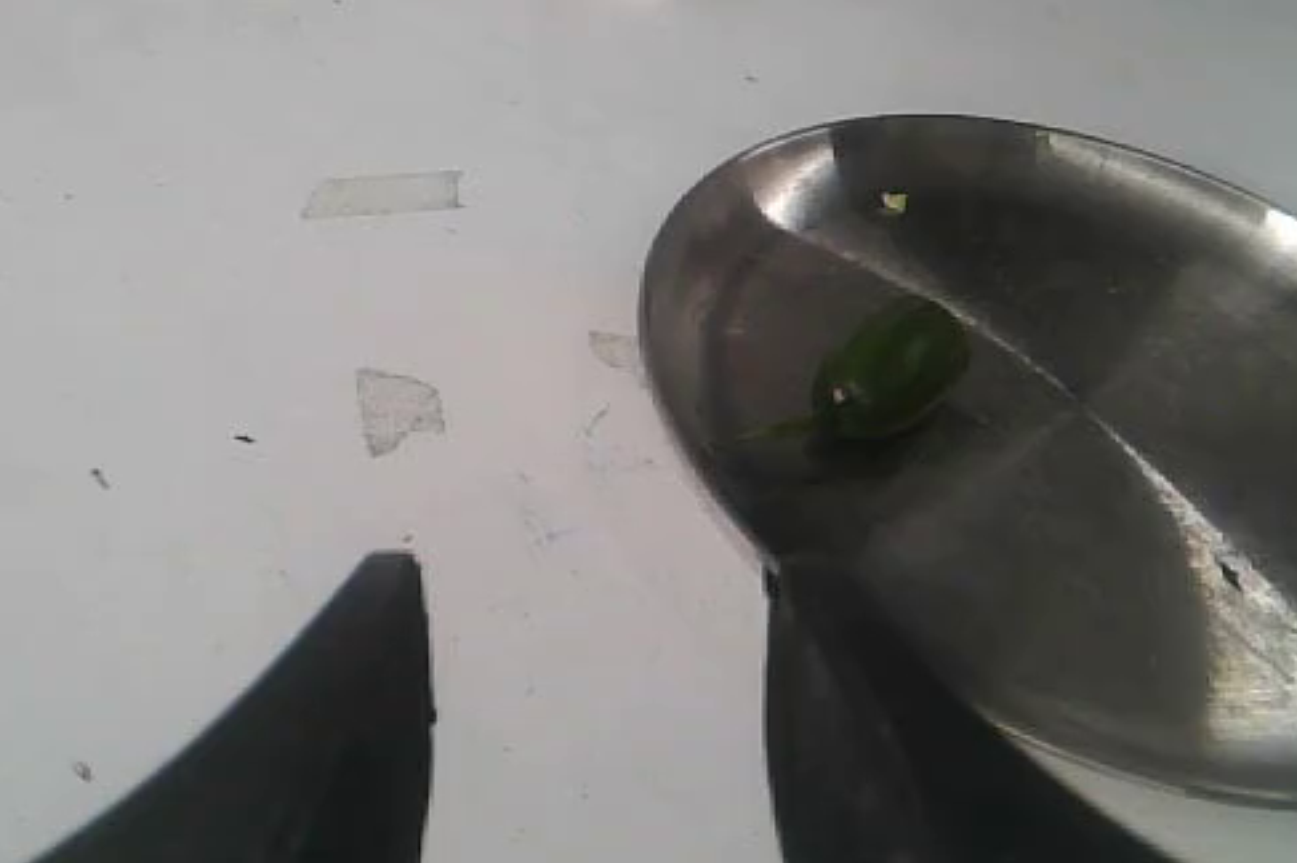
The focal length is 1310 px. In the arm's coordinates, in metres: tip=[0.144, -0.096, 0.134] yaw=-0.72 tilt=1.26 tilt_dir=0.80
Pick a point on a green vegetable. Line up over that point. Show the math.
Green vegetable: at (904, 355)
Going straight down, the gripper lands: below the picture
Error right in the picture ≈ 0.102 m
Error up in the picture ≈ 0.189 m
Picture right, in the arm's axes = (cos(yaw), sin(yaw)) = (cos(-0.72), sin(-0.72)) = (0.752, -0.659)
Picture up, in the arm's axes = (-sin(yaw), cos(yaw)) = (0.659, 0.752)
Move = error right × picture right + error up × picture up = 0.102 × (0.752, -0.659) + 0.189 × (0.659, 0.752) = (0.201, 0.075) m
Target = tip + move = (0.144, -0.096) + (0.201, 0.075) = (0.345, -0.021) m
Distance to move = √(0.201² + 0.075²) = 0.215 m
Lined up before the move (within 0.02 m)? 0.215 ≥ 0.02, so no
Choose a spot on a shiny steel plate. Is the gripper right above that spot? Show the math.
Shiny steel plate: at (1159, 531)
Going straight down, the gripper lands: below the picture
Error right in the picture ≈ 0.168 m
Error up in the picture ≈ 0.154 m
Picture right, in the arm's axes = (cos(yaw), sin(yaw)) = (cos(-0.72), sin(-0.72)) = (0.752, -0.659)
Picture up, in the arm's axes = (-sin(yaw), cos(yaw)) = (0.659, 0.752)
Move = error right × picture right + error up × picture up = 0.168 × (0.752, -0.659) + 0.154 × (0.659, 0.752) = (0.228, 0.005) m
Target = tip + move = (0.144, -0.096) + (0.228, 0.005) = (0.372, -0.091) m
Distance to move = √(0.228² + 0.005²) = 0.228 m
Lined up (within 0.02 m)? 0.228 ≥ 0.02, so no
